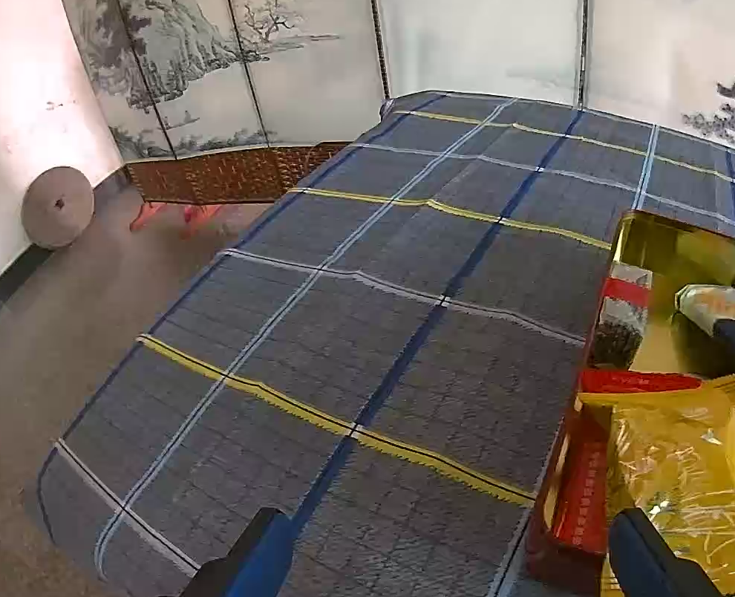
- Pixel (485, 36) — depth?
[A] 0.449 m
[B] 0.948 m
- B
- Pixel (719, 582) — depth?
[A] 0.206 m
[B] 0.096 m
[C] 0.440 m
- B
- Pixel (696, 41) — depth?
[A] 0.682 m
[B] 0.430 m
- A
